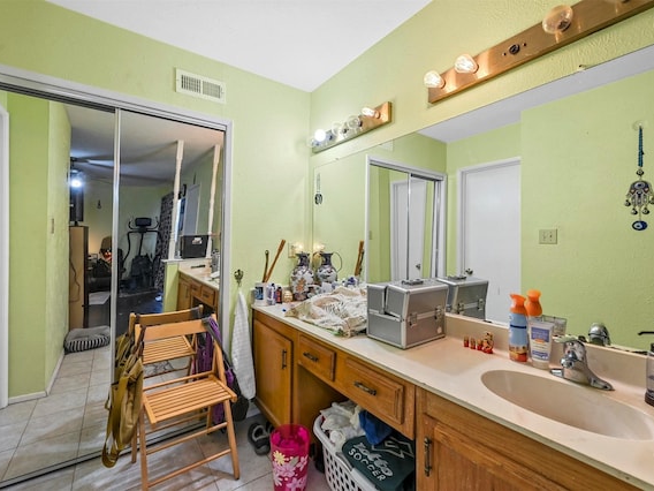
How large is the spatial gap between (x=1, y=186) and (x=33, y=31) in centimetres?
85

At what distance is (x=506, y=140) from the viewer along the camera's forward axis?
4.55 feet

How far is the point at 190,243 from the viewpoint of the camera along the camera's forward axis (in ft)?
7.11

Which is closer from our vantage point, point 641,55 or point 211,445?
point 641,55

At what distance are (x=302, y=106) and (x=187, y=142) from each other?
38.5 inches

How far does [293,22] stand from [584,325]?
2.05m

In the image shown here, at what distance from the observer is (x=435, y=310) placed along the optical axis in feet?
4.73

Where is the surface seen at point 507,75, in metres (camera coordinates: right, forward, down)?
(0.78, 1.34, -0.74)

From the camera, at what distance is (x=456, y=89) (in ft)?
4.90

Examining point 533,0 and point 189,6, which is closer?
point 533,0

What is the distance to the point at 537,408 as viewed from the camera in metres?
1.07

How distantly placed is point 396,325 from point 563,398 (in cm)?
60

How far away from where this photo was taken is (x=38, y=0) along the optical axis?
5.13 feet

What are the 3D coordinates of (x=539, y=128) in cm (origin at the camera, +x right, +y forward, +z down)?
(87, 127, -48)

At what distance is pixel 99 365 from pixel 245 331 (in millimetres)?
1020

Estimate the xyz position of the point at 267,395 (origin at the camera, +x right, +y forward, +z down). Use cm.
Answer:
(-40, 203, 100)

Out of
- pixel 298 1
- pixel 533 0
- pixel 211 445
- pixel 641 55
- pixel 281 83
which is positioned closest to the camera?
pixel 641 55

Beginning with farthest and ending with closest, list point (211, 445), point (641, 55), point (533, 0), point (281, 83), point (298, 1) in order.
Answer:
point (281, 83), point (211, 445), point (298, 1), point (533, 0), point (641, 55)

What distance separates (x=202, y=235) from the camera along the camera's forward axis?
2185 mm

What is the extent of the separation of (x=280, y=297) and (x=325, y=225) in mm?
668

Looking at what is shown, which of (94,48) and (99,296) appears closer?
(94,48)

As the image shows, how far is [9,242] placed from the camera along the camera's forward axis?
5.78ft

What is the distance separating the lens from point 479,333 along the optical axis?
54.9 inches
